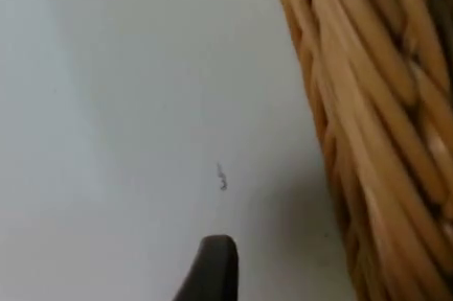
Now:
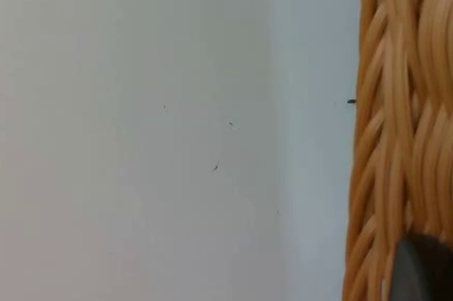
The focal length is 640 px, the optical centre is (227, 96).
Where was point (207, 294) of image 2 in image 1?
out of view
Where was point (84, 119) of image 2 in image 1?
out of view
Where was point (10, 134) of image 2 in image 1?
out of view
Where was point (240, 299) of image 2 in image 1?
out of view
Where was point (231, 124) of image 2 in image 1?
out of view
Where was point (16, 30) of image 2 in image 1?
out of view
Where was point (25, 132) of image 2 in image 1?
out of view
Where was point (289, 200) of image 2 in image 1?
out of view
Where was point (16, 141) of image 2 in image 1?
out of view
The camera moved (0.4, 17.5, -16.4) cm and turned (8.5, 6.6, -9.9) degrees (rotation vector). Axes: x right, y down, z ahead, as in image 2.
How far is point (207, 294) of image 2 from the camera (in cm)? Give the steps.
Same point in image 1: out of view, so can't triangulate
Estimated depth ≈ 33.1 cm
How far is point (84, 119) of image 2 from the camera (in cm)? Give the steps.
Same point in image 1: out of view, so can't triangulate
Estimated depth ≈ 30.1 cm
